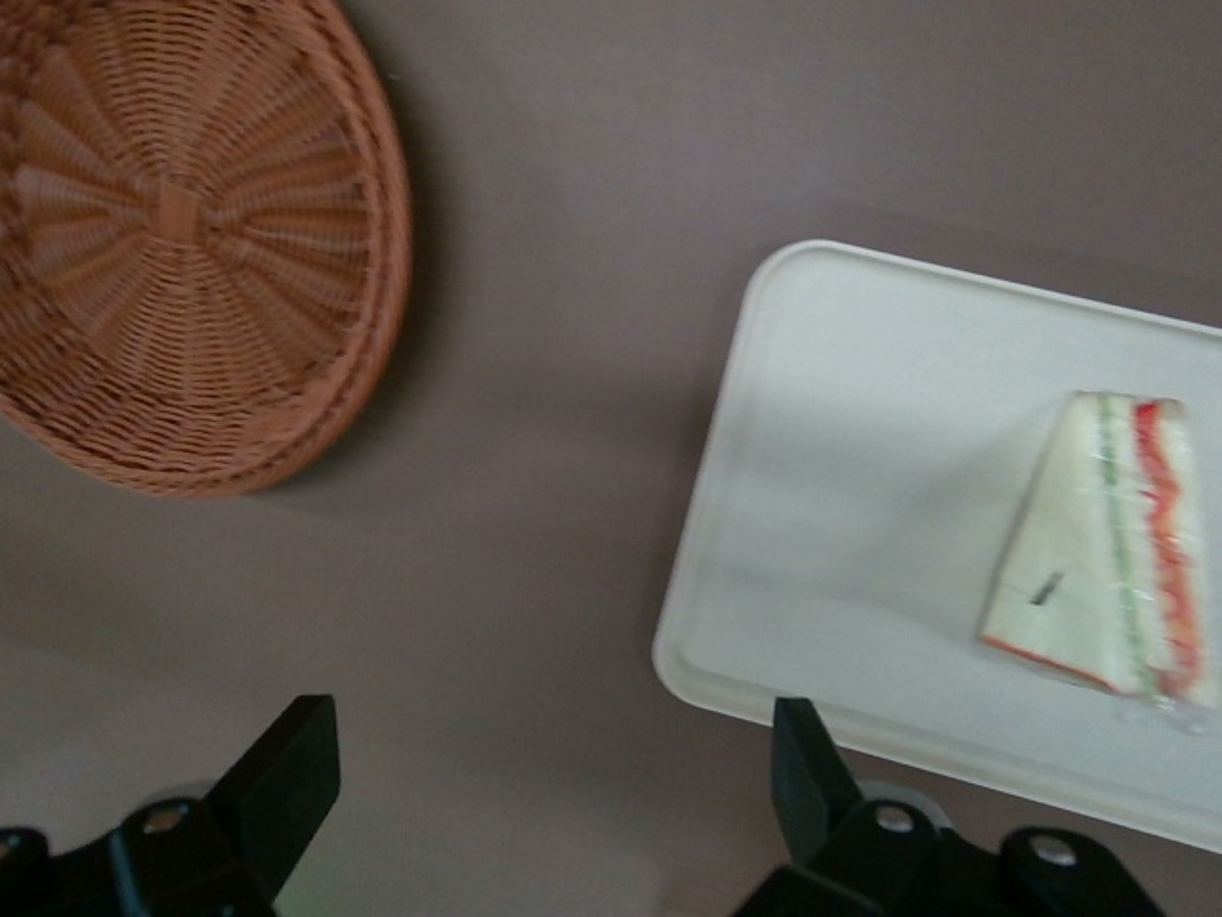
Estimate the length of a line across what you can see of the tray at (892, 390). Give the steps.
Actual size ≈ 26.8 cm
Opposite edges: (931, 769), (1057, 294)
Apparent size = √((1057 − 931)² + (769 − 294)²) = 491 px
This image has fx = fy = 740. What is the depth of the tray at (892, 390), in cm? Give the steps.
Distance = focal length × actual size / apparent size = 740 × 26.8 / 491 = 40.4 cm
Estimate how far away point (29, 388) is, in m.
0.41
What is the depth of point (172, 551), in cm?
47.7
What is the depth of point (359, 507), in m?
0.45
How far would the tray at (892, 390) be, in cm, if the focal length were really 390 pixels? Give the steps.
Distance = focal length × actual size / apparent size = 390 × 26.8 / 491 = 21.3 cm
